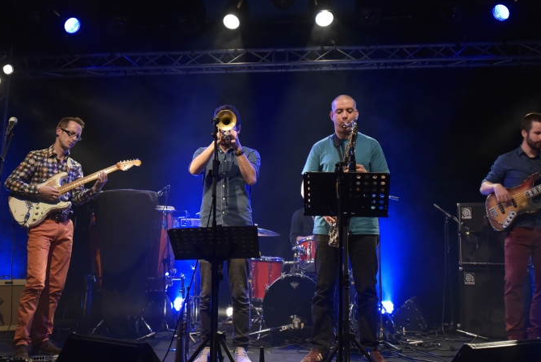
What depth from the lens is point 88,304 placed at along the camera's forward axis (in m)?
7.36

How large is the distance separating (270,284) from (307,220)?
171cm

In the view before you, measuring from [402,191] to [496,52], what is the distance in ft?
8.88

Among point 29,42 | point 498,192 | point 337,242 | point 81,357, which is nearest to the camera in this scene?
point 81,357

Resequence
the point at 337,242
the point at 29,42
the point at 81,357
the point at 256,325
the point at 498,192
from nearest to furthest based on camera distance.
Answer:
the point at 81,357
the point at 337,242
the point at 498,192
the point at 256,325
the point at 29,42

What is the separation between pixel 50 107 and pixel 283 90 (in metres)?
4.28

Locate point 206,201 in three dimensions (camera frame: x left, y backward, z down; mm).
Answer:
(597, -4840, 193)

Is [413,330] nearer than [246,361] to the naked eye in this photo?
No

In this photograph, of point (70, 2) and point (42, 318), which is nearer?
point (42, 318)

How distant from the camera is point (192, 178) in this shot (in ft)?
31.0

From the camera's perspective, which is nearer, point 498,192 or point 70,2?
point 498,192

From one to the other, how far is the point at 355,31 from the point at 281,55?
1305 mm

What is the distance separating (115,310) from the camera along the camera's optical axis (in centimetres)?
681

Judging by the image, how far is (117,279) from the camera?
687 centimetres

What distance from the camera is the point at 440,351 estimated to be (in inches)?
228

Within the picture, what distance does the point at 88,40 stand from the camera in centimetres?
809

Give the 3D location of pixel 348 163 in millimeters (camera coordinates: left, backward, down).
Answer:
(-596, -3905, -132)

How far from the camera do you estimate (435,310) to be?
849cm

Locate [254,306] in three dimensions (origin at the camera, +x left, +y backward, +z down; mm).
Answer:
(223, -7486, 1822)

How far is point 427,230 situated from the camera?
8770mm

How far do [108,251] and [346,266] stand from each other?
429 cm

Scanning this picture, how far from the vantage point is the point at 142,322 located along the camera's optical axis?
6.88 m

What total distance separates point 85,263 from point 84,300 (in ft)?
2.65
